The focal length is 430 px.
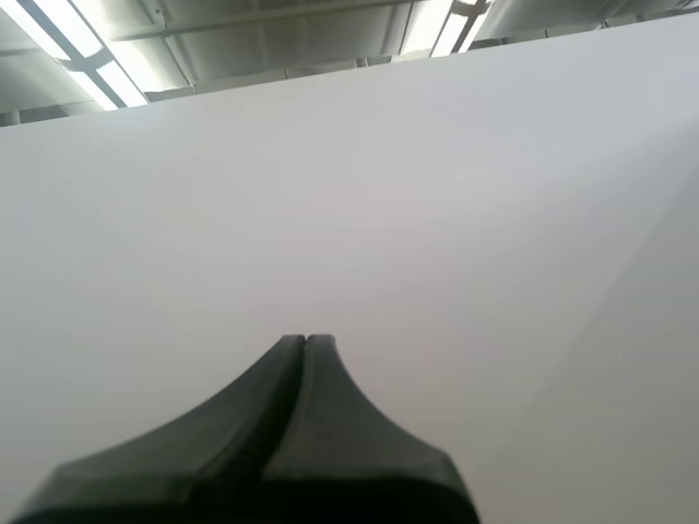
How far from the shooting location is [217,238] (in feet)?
1.728

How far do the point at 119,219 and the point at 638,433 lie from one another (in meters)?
0.715

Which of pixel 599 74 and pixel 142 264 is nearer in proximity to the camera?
pixel 142 264

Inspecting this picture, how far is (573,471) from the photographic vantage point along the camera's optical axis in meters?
0.537

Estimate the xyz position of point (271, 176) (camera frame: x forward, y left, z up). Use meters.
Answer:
(0.541, 0.109, 0.107)

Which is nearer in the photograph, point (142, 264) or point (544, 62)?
point (142, 264)

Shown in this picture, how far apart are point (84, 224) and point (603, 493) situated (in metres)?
0.733

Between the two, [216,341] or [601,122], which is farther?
[601,122]

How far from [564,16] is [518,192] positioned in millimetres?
2535

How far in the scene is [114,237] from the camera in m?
0.514

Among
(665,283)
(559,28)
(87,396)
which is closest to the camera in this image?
(87,396)

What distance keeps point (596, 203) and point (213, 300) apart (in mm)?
527

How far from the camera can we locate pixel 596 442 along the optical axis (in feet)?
1.783

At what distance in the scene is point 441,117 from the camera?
568mm

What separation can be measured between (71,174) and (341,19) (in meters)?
1.777

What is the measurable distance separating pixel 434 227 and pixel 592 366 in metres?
0.278

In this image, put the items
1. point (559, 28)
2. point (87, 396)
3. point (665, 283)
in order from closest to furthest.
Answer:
point (87, 396), point (665, 283), point (559, 28)

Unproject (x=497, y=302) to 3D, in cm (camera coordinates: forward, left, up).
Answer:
(55.5, -18.3, -5.5)

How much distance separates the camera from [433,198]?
0.559 meters

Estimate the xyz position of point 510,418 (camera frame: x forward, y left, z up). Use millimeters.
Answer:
(538, -195, -202)

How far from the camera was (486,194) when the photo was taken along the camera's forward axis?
22.28 inches

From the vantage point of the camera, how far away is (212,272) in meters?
0.523

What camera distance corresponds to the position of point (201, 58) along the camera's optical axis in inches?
76.68
